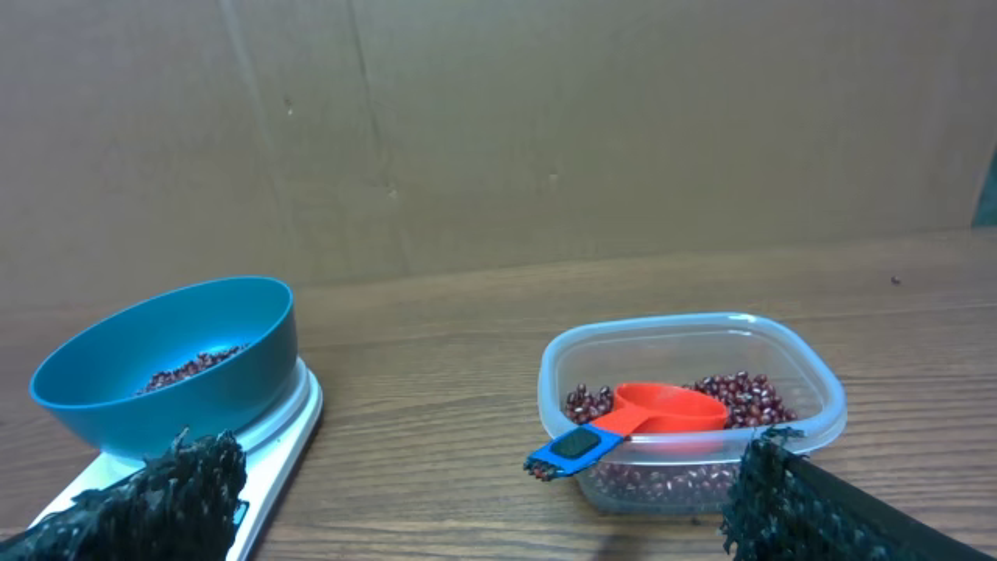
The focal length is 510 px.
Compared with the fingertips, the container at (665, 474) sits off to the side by 88 mm right.
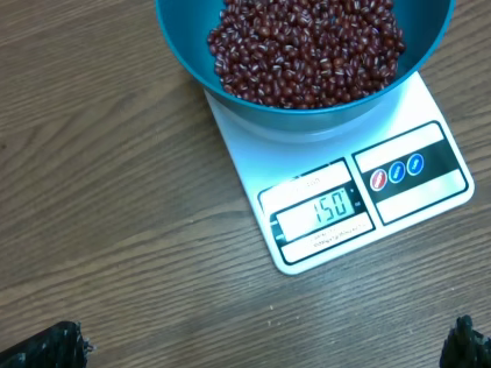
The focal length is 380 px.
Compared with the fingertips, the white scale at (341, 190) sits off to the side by 51 mm right.
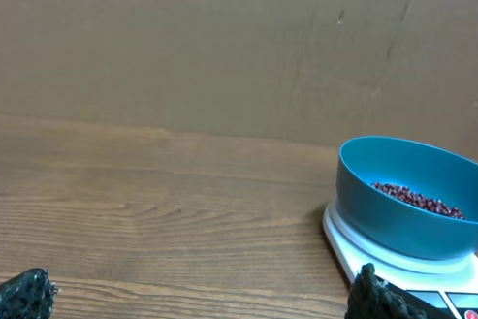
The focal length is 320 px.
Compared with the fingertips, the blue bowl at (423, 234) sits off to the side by 189 mm right.
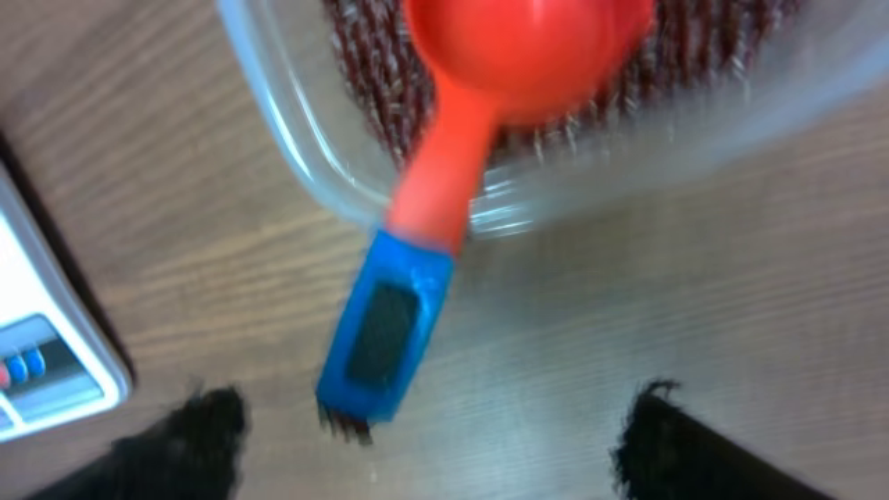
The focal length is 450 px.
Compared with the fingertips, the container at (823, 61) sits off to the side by 132 mm right.
